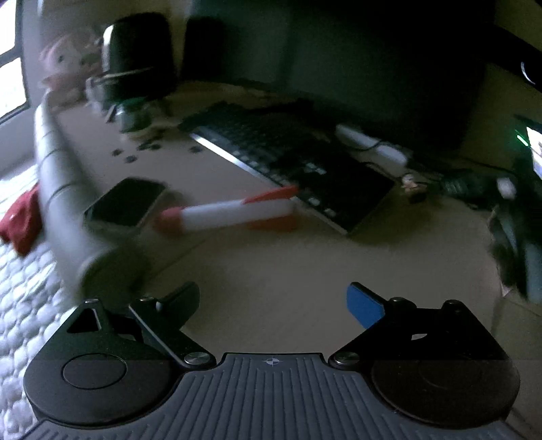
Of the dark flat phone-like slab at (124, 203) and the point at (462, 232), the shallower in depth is the dark flat phone-like slab at (124, 203).
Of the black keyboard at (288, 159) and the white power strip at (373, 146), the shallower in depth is the black keyboard.
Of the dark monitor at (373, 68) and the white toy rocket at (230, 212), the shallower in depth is the white toy rocket.
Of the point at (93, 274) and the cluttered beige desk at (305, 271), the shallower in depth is the point at (93, 274).
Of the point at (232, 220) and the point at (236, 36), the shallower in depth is the point at (232, 220).
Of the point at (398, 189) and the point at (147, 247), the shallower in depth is the point at (147, 247).
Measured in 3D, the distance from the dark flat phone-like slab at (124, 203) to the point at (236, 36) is 45 centimeters.
